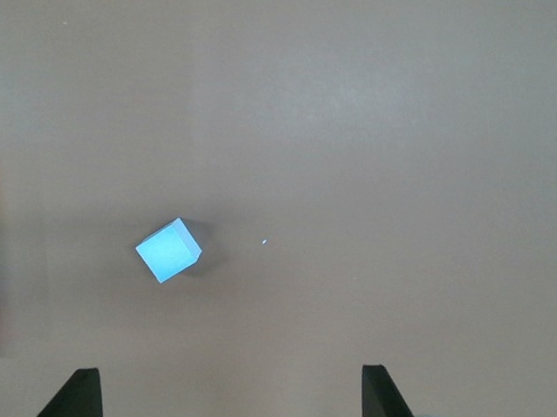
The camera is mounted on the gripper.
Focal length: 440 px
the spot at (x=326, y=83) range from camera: 62 cm.
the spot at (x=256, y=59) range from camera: 61 cm.
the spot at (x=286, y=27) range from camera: 61 cm.
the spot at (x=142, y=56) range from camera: 61 cm.
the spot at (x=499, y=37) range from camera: 62 cm.
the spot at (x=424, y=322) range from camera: 68 cm.
